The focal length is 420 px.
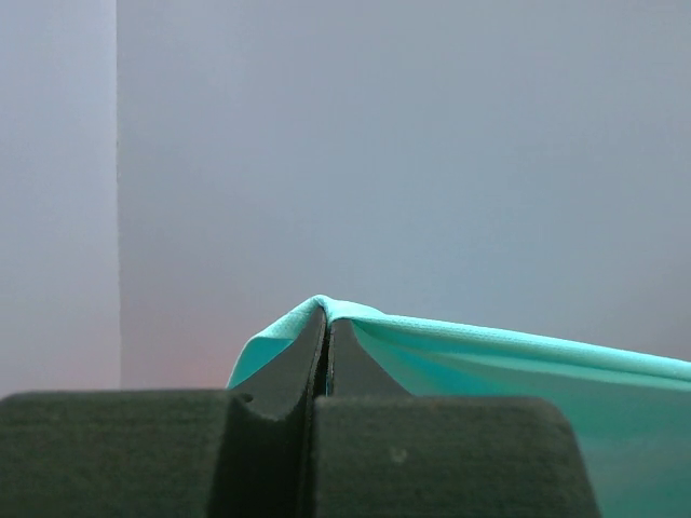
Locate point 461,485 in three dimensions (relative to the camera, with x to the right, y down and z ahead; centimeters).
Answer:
(0.8, 1.5, 2.9)

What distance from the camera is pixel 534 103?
24.61 inches

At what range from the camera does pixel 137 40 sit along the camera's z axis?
592 mm

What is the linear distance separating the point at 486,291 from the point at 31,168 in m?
0.647

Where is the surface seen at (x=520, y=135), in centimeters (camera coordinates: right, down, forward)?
(26.2, -19.6, 63.9)

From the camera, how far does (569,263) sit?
2.302 feet

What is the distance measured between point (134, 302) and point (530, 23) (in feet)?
2.459

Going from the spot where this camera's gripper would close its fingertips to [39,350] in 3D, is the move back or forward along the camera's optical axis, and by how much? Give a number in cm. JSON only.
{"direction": "forward", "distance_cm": 34.6}

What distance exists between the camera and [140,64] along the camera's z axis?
601 millimetres

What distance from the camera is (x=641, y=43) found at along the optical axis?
604 mm

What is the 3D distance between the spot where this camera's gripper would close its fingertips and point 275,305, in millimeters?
580

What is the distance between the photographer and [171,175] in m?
0.648

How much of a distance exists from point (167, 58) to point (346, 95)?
26.0 centimetres

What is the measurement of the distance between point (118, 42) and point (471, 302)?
668 millimetres

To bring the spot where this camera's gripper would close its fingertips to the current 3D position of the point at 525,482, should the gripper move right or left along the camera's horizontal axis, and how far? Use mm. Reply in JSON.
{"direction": "right", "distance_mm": 19}

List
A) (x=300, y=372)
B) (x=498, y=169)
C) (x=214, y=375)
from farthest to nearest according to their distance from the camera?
1. (x=214, y=375)
2. (x=498, y=169)
3. (x=300, y=372)

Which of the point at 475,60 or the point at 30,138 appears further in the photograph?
the point at 475,60

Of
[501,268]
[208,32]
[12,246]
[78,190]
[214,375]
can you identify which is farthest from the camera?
[214,375]

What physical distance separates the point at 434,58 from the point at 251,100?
0.274 metres

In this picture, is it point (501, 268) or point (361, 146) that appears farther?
point (501, 268)

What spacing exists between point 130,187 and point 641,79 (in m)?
0.788

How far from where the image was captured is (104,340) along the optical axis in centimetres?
66.0

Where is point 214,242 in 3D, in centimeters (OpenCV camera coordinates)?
(-21.6, -3.5, 68.1)

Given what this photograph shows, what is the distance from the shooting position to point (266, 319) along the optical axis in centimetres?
72.2

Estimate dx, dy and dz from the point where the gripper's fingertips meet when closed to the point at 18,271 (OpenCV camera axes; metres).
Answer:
(-0.342, -0.011, 0.292)

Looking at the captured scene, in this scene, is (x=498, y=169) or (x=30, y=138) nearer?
(x=30, y=138)

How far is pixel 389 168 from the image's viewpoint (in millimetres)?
653
